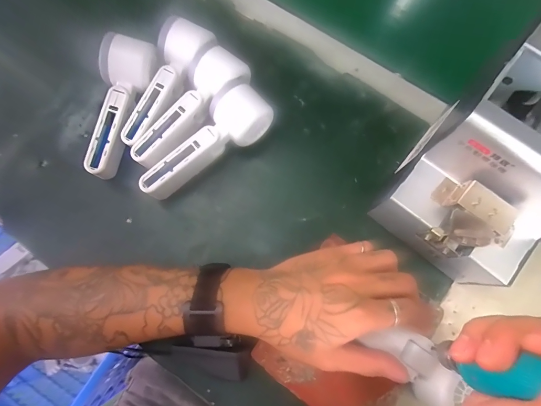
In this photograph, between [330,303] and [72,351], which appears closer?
[330,303]

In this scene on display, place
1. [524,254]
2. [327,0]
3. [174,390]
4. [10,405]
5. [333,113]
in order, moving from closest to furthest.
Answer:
[524,254] → [333,113] → [174,390] → [327,0] → [10,405]

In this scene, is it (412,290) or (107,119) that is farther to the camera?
(107,119)

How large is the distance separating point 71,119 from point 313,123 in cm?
29.8

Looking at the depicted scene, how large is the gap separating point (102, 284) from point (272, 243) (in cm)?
17.4

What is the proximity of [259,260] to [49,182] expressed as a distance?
0.26 meters

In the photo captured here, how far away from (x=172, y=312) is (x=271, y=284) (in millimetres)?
88

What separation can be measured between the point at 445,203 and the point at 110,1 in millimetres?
822

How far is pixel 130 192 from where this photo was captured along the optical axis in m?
0.35

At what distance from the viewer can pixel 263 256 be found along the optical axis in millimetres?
345

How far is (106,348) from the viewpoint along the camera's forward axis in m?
0.27

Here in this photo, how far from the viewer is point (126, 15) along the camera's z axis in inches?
29.58

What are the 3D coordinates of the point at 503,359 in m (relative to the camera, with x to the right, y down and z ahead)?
(0.130, 0.087, 0.168)

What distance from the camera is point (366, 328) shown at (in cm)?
22.9

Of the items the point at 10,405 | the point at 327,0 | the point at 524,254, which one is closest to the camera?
the point at 524,254

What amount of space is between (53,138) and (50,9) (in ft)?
1.28

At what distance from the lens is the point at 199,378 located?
0.998 ft

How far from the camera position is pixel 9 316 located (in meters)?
0.25

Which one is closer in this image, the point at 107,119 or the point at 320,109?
the point at 107,119

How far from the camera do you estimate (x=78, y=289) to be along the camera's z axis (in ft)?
0.87

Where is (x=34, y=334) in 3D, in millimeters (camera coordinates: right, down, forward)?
(-200, 111, 254)

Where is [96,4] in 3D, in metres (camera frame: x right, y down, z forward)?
(-0.386, -0.439, 0.674)

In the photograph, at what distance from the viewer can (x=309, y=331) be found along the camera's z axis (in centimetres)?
23.5
